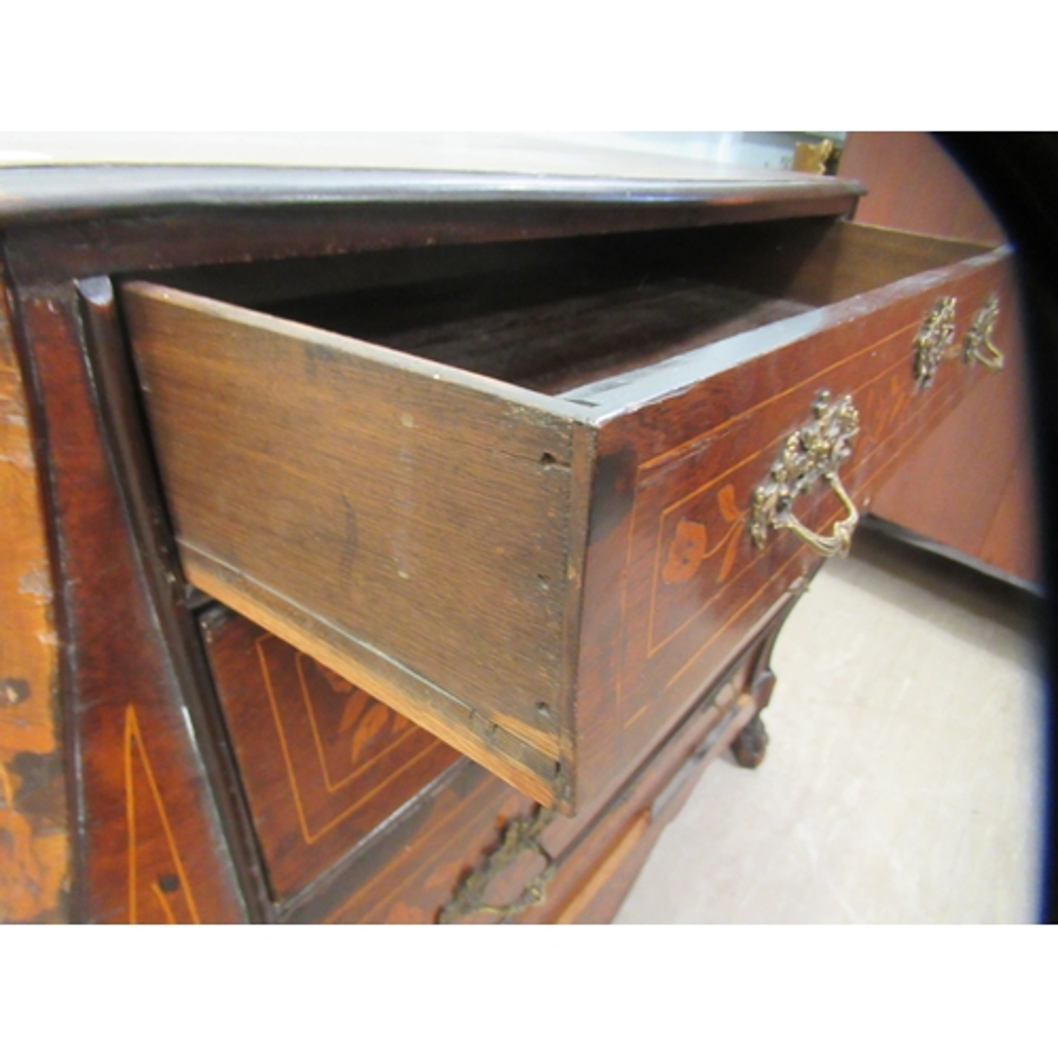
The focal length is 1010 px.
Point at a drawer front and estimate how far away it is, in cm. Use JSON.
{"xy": [714, 485], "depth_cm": 65.7}
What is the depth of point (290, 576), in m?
0.72
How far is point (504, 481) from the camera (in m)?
0.57
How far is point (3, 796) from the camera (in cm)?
79.7
